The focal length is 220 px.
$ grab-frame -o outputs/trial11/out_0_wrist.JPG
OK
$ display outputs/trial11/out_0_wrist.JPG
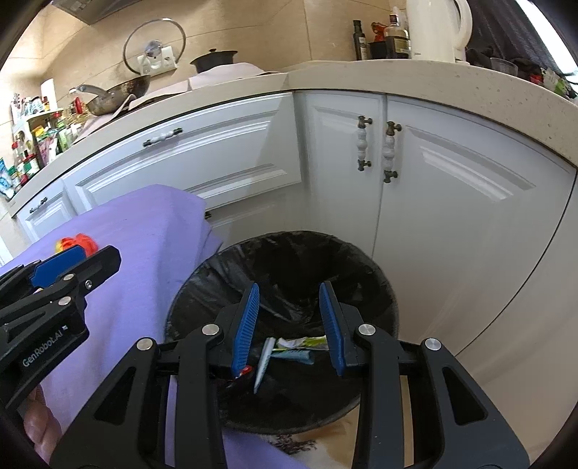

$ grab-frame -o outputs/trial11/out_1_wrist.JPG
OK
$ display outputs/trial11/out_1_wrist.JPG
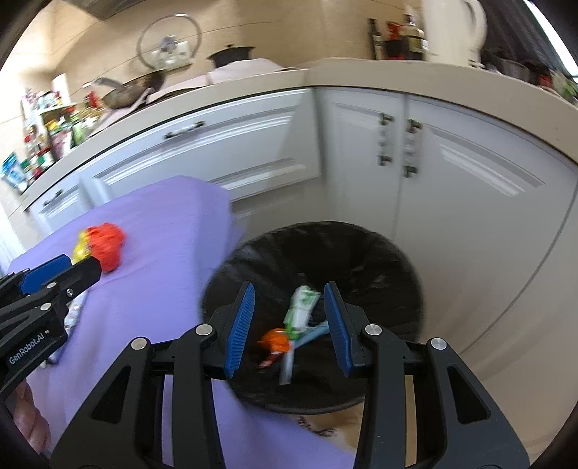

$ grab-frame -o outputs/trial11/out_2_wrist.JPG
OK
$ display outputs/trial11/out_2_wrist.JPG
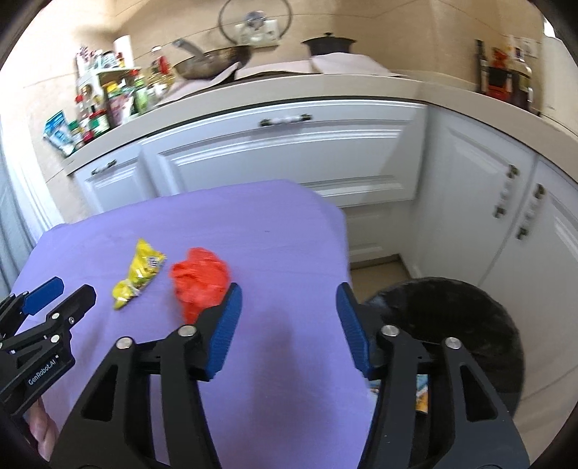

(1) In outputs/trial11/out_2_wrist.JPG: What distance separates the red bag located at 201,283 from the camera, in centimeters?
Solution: 15.3
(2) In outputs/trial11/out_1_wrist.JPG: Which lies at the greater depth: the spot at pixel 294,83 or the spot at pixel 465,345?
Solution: spot at pixel 294,83
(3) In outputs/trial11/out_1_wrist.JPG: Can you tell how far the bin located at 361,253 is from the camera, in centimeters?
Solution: 31.6
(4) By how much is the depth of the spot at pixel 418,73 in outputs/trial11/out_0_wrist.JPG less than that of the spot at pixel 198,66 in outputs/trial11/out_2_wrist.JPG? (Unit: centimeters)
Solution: 32.5
